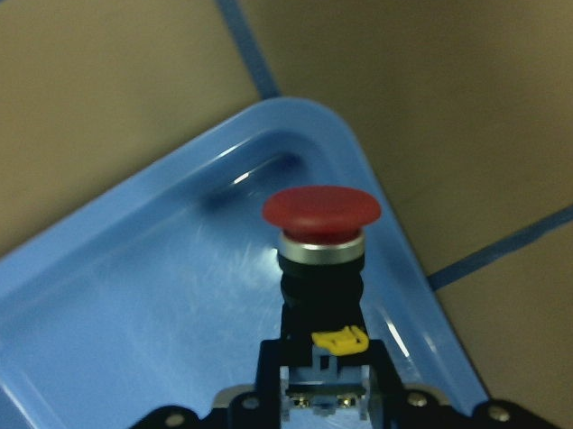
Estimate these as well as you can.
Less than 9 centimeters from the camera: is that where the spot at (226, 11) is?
no
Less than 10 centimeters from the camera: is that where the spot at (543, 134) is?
no
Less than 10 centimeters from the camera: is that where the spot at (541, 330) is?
no
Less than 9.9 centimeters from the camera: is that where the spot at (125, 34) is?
no
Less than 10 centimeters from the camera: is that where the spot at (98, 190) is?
no
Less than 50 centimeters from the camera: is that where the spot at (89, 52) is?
yes
